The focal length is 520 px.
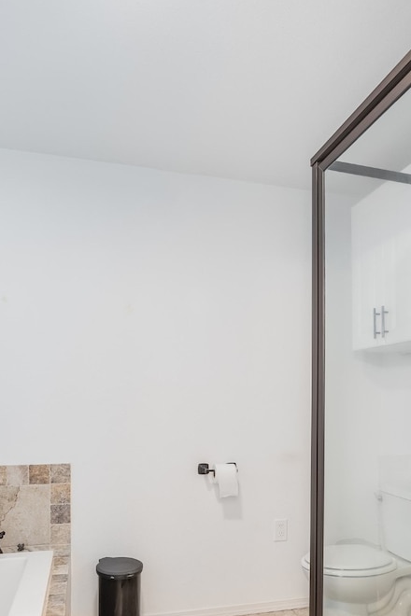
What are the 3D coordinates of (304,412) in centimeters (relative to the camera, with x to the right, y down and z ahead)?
(57, 60, 294)

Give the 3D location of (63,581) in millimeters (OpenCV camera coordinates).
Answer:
(-613, 1173, 2146)

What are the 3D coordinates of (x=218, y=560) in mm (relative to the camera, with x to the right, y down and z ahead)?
(67, 1363, 2690)

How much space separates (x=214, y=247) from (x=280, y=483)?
4.48 ft

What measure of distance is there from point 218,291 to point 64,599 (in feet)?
5.48

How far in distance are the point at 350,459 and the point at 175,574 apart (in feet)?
4.74

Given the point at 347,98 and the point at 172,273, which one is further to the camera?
the point at 172,273

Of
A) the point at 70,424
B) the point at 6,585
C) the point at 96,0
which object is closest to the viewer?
the point at 96,0

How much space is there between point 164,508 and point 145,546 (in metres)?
0.21

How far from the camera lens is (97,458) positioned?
2594 millimetres

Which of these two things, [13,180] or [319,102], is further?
[13,180]

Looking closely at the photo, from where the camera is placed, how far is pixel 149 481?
2648 millimetres

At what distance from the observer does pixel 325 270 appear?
1.91 metres

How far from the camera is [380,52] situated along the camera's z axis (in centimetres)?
191

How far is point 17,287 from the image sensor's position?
262cm

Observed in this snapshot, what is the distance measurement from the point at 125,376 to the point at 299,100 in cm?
152

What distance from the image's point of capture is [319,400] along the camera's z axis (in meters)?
1.85

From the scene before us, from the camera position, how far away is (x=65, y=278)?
269 cm

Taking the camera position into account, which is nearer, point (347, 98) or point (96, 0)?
point (96, 0)

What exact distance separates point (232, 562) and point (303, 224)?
1942mm

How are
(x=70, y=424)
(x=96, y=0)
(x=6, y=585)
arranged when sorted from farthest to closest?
(x=70, y=424), (x=6, y=585), (x=96, y=0)

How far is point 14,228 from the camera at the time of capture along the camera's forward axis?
8.71 ft

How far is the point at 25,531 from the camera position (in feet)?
8.03
